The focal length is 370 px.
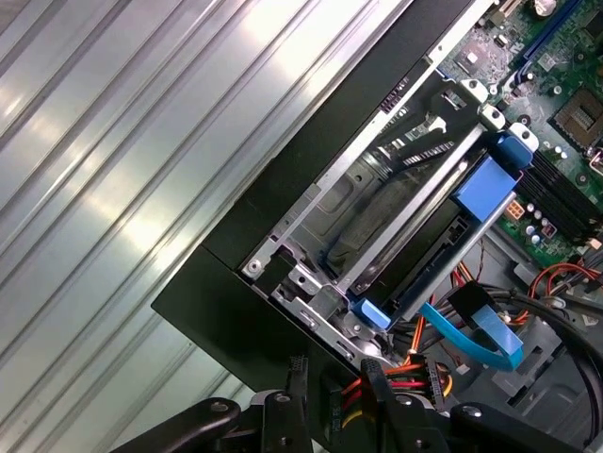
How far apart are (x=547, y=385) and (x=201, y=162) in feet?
1.220

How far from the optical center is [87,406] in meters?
0.338

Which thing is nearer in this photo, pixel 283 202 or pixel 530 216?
pixel 283 202

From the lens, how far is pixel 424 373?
0.166 m

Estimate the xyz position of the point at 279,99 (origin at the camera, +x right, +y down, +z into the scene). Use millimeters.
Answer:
(-20, -118, 335)

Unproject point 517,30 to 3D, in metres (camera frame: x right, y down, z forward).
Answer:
(0.191, -0.177, 0.326)

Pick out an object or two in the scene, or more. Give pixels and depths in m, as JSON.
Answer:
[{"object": "disk", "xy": [441, 247], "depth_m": 0.190}]

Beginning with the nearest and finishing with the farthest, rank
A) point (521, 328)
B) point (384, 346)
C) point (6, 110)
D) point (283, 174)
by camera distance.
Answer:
point (283, 174), point (384, 346), point (521, 328), point (6, 110)

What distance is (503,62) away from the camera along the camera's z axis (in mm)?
326

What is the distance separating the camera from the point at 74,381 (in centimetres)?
33.7

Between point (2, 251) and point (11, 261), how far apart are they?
0.012 metres

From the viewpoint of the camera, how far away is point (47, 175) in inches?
12.83

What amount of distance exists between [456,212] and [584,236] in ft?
0.739

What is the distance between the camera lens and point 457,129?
8.20 inches

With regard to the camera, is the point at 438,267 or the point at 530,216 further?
the point at 530,216

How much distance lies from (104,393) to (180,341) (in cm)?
8.5

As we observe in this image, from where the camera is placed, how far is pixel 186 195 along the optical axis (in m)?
0.335

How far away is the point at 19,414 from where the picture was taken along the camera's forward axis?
336 millimetres
